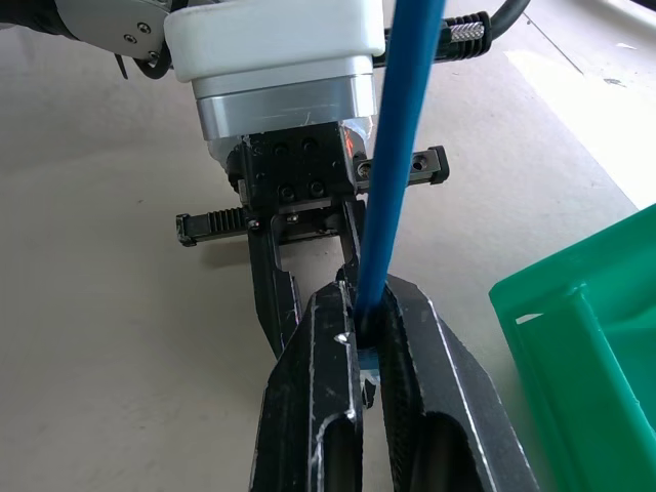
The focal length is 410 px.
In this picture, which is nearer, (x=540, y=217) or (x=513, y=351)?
(x=513, y=351)

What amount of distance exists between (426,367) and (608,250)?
0.326 feet

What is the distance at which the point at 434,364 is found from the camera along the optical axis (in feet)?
0.211

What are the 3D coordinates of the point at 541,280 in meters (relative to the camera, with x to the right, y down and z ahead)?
(0.075, 0.011, 0.137)

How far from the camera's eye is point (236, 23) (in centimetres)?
9.0

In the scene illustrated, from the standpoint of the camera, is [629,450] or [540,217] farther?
[540,217]

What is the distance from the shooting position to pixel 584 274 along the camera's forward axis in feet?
0.427

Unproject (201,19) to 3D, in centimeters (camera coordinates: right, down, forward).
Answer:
(-2.7, -5.1, 8.9)

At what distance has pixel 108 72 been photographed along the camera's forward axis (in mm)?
263

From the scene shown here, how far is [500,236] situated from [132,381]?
17.4cm

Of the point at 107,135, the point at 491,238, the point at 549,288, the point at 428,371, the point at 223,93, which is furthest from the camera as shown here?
the point at 107,135

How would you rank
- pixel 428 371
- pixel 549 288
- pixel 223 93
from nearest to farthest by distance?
pixel 428 371
pixel 223 93
pixel 549 288

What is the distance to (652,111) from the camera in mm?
243

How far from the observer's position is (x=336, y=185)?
14.4cm

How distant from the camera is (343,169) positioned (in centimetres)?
14.4

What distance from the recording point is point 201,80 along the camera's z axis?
0.096 metres

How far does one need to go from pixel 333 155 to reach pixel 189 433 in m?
0.114

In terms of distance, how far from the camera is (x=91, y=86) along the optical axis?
0.835 ft

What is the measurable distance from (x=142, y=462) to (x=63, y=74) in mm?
250

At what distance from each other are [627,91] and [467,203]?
0.500 feet

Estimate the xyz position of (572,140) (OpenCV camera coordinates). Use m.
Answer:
(0.144, -0.062, 0.230)

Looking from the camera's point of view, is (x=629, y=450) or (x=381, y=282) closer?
(x=381, y=282)

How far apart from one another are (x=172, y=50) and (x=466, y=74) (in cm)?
22.3
